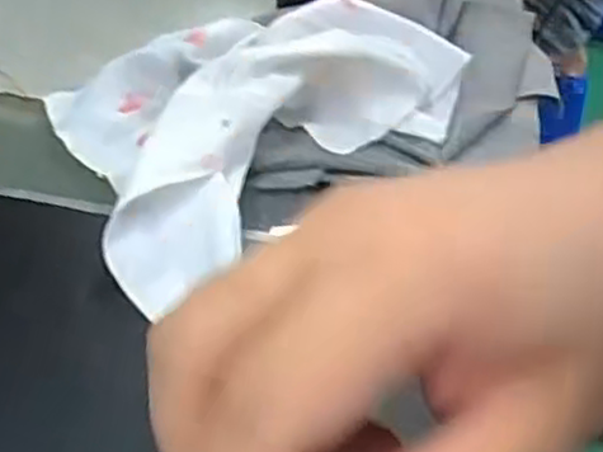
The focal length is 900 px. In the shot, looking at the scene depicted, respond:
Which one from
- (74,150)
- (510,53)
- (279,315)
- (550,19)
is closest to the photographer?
(279,315)

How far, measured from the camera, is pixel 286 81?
1.135 ft

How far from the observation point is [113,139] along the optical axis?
0.36m

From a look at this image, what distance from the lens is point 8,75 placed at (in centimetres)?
39.4

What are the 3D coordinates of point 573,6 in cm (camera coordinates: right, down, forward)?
(35.9, -28.9, 119.6)

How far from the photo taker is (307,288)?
17.1 centimetres

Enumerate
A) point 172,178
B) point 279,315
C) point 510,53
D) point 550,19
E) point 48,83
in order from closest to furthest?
point 279,315, point 172,178, point 48,83, point 510,53, point 550,19

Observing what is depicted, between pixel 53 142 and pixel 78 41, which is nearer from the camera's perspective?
pixel 53 142

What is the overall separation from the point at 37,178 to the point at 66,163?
0.01 meters

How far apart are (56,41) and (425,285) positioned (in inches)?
11.85

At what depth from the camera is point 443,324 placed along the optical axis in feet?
0.55

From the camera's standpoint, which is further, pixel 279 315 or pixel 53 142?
pixel 53 142

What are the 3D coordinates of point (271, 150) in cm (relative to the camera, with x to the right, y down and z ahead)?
(-1.2, -3.0, 35.5)

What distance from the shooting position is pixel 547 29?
1210 millimetres

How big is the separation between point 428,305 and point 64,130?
9.14 inches

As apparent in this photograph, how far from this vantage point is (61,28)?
427 mm

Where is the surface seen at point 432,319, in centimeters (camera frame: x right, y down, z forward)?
(2.4, 1.7, 16.8)

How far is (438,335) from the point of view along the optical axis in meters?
0.17

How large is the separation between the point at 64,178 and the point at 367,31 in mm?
143

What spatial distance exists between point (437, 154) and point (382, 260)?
0.664ft

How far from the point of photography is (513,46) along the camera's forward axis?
0.45m

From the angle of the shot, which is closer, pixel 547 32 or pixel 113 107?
pixel 113 107

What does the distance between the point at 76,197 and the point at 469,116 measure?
0.17m
